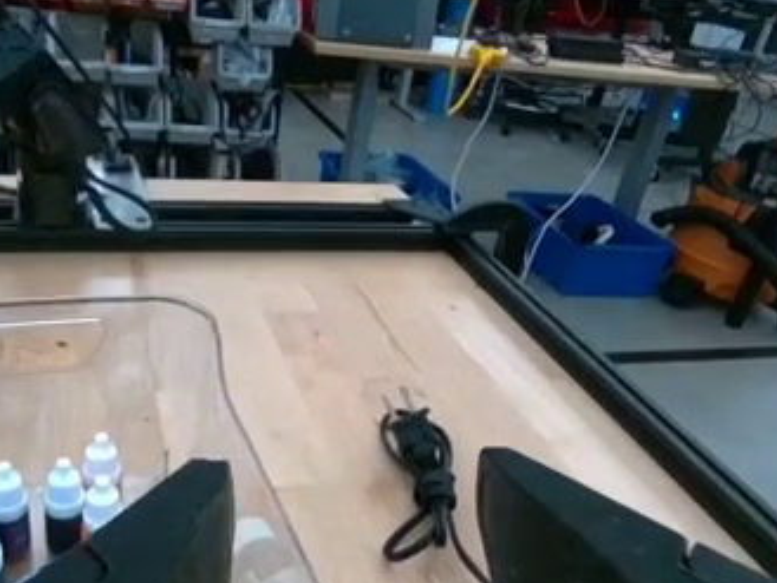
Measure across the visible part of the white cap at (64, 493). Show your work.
Real span ≈ 2.6 cm
Edges: (64, 459), (64, 518)
Span in the image = 518 − 459 = 59 px
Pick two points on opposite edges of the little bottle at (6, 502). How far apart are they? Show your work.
Real span ≈ 4.6 cm
Edges: (3, 461), (12, 562)
Span in the image = √((12 − 3)² + (562 − 461)²) = 101 px
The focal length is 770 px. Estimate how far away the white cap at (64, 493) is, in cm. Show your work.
Distance from the camera = focal length × real span ÷ span in the image = 770 × 2.6 ÷ 59 = 33.9 cm
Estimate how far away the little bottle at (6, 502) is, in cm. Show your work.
Distance from the camera = focal length × real span ÷ span in the image = 770 × 4.6 ÷ 101 = 35.1 cm
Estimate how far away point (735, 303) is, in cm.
263.1
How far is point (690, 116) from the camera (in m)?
3.655
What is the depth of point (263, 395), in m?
0.484
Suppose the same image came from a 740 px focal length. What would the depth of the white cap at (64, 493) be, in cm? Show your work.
Distance from the camera = focal length × real span ÷ span in the image = 740 × 2.6 ÷ 59 = 32.6 cm
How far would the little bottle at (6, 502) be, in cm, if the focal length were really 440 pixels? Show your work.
Distance from the camera = focal length × real span ÷ span in the image = 440 × 4.6 ÷ 101 = 20.0 cm
